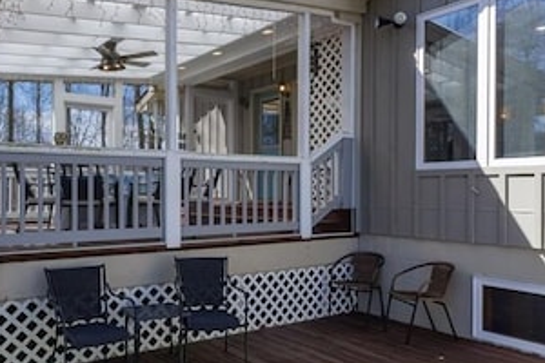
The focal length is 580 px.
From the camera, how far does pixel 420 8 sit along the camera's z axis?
632 cm

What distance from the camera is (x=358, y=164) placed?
275 inches

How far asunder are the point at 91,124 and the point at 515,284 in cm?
1078

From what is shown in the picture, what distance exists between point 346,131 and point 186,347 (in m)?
3.22

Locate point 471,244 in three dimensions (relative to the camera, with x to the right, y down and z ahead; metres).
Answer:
(1.93, 0.62, 5.81)

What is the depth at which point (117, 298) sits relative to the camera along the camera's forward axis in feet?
16.9

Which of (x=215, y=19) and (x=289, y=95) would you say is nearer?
(x=215, y=19)

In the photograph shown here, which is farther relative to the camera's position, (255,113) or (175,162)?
(255,113)

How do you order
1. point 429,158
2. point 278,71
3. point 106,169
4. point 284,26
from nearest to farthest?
point 106,169
point 429,158
point 284,26
point 278,71

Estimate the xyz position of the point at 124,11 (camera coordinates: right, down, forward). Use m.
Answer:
(-1.72, -1.96, 6.56)

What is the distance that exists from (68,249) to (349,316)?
3.38m

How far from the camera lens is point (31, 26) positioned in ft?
23.0

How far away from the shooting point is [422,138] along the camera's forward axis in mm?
6279

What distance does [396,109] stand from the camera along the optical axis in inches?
257

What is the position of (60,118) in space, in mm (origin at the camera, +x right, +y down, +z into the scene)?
(-4080, -1200, 10775)

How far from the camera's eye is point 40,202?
498cm

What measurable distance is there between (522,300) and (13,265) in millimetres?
4570

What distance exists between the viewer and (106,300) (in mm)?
4958

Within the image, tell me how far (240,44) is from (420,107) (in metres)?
3.06

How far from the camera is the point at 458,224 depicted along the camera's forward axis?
19.3 ft

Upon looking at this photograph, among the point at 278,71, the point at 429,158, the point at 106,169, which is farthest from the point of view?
the point at 278,71

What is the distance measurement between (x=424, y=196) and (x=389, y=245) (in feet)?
2.44
